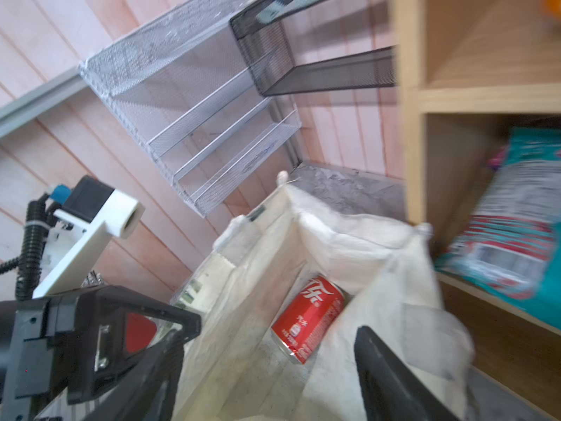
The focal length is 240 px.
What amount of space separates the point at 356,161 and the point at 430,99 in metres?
0.517

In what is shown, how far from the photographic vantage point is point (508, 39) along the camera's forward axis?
12.0 cm

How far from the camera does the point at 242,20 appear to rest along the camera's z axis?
1.305ft

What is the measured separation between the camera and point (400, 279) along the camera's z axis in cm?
18.7

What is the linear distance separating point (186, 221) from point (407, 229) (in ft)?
1.799

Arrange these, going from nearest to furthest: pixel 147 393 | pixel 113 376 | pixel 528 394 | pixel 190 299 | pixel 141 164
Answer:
pixel 147 393 < pixel 113 376 < pixel 190 299 < pixel 528 394 < pixel 141 164

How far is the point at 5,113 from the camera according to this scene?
13.07 inches

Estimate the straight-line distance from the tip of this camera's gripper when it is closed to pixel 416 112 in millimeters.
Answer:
130

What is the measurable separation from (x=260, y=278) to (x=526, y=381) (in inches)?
11.41

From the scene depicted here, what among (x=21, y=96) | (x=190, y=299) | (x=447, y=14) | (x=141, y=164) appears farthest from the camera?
(x=141, y=164)

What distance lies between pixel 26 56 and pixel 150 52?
191 mm

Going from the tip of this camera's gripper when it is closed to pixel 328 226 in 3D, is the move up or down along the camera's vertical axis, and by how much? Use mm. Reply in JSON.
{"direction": "up", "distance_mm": 35}

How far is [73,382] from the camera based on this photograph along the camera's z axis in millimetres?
145

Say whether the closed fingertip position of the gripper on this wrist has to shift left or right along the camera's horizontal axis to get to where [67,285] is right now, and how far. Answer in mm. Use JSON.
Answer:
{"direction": "left", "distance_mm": 146}

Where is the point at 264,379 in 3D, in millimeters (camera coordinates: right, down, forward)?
(-27, 248, 371)

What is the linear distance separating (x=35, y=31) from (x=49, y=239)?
1.367 ft

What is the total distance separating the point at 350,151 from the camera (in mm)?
608

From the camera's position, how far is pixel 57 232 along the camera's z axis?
16.4 centimetres

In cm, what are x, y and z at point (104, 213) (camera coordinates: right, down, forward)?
(-13.7, 0.2, 17.4)

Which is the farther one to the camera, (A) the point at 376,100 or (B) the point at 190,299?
(A) the point at 376,100

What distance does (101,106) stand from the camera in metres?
0.432

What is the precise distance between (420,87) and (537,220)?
14.3 centimetres

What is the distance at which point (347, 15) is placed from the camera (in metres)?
0.405

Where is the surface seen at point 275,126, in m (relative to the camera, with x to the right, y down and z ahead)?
(-0.016, -0.191, 0.570)

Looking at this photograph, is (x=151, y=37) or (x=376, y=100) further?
(x=376, y=100)

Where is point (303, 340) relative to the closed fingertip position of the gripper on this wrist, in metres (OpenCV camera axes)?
(0.037, 0.124, 0.245)

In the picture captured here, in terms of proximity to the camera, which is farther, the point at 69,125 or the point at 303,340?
the point at 69,125
